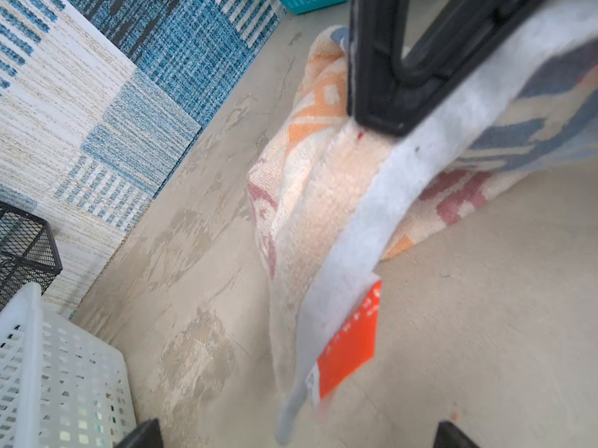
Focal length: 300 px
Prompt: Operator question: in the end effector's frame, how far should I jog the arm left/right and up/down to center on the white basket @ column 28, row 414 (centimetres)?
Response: left: 15.1 cm, down: 7.1 cm

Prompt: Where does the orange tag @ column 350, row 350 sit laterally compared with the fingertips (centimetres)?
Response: right: 1.5 cm

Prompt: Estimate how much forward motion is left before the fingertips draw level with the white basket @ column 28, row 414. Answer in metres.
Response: 0.049 m

